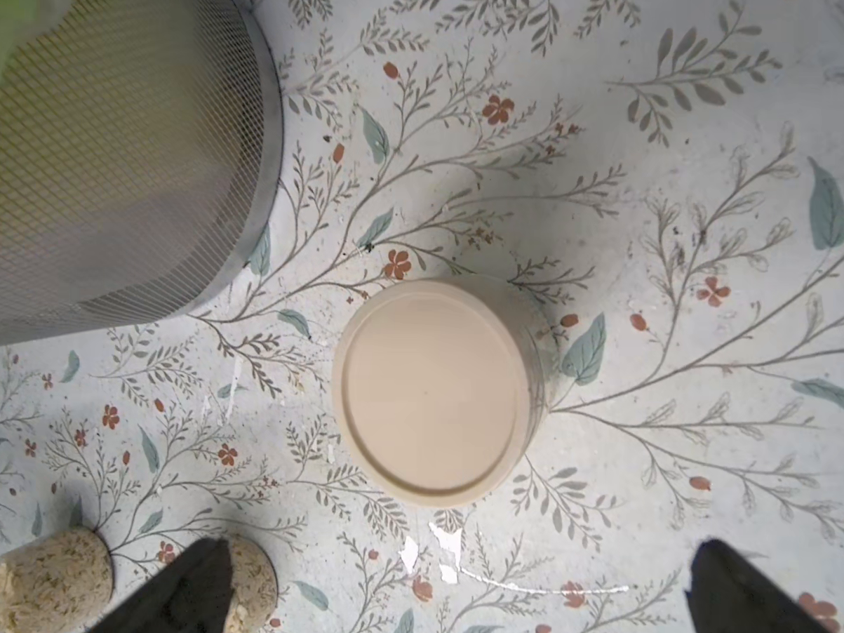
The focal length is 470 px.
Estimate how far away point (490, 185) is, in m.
0.238
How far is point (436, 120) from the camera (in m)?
0.245
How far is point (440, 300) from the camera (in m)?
0.169
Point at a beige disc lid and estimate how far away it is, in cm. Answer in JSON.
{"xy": [436, 391], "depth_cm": 17.2}
